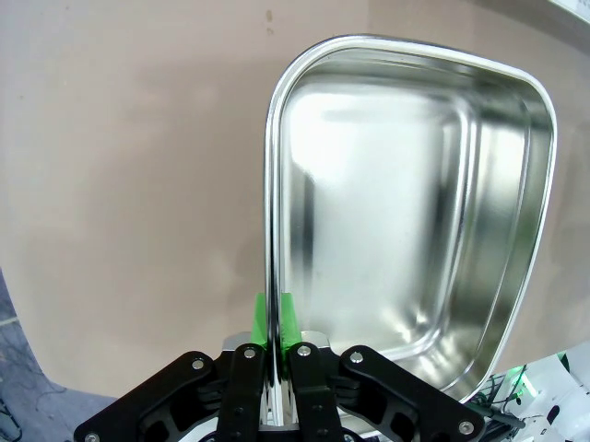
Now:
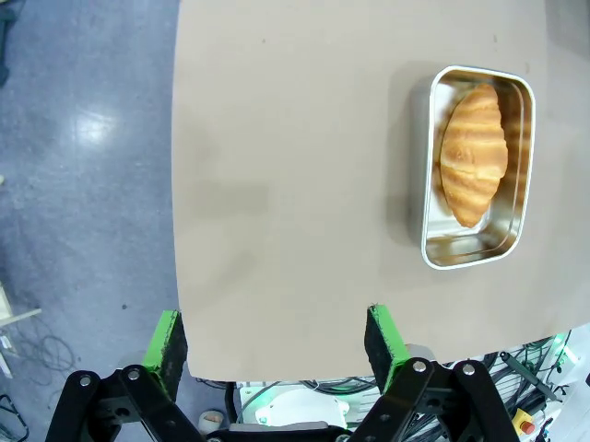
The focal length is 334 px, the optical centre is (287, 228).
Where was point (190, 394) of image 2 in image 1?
hidden
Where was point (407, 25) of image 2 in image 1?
[139, 39]
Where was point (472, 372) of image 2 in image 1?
on the gripper
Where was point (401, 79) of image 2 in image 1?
[136, 103]
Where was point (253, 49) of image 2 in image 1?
[16, 107]
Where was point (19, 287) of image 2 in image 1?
[0, 297]
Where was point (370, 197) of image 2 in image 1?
[126, 233]
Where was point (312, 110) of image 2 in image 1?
[60, 153]
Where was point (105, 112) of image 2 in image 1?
hidden
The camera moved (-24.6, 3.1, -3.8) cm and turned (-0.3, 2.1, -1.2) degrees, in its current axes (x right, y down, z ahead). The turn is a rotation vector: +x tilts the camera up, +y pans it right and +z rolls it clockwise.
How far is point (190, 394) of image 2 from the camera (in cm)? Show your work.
Same point in image 1: hidden, so can't triangulate
Depth by eye: about 146.9 cm
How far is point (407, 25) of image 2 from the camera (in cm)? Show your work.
Same point in image 1: (139, 39)
Lens distortion: too large to triangulate
Depth by eye: about 26.7 cm
